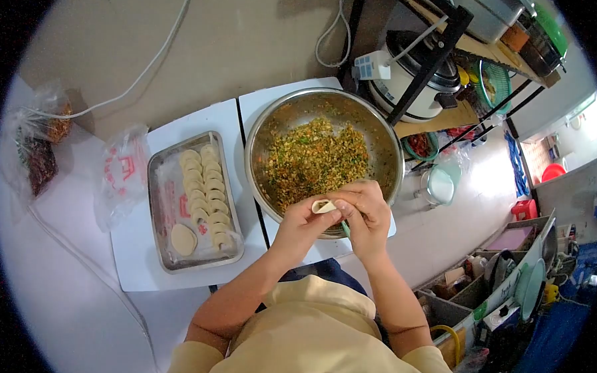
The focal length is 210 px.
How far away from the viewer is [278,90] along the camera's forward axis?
1.946 feet

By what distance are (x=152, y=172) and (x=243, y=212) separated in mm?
318

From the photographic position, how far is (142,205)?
467 mm

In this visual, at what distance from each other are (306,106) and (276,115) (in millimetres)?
95

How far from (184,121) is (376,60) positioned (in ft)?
1.931

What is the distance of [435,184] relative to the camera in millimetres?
1188

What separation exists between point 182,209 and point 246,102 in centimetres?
37.0

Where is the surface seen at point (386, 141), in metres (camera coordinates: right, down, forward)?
(0.217, -0.113, 0.464)

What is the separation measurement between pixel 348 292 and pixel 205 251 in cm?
36.9

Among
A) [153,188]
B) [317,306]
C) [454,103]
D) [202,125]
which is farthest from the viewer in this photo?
[202,125]

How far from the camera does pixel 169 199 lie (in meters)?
0.509

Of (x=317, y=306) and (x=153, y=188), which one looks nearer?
(x=317, y=306)

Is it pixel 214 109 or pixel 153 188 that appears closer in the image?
pixel 153 188

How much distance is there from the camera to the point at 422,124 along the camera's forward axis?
0.577m

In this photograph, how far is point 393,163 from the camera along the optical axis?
0.451m

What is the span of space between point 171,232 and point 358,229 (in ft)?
1.627

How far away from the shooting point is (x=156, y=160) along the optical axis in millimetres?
509

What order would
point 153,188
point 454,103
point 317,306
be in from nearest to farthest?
point 317,306
point 454,103
point 153,188

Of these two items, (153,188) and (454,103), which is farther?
(153,188)

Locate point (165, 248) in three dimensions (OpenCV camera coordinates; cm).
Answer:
(-36.9, 17.1, 46.0)

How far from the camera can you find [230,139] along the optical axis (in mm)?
557

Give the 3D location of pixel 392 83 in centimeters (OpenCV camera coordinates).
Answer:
(24.9, -27.7, 45.3)

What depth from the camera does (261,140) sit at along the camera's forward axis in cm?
46.1
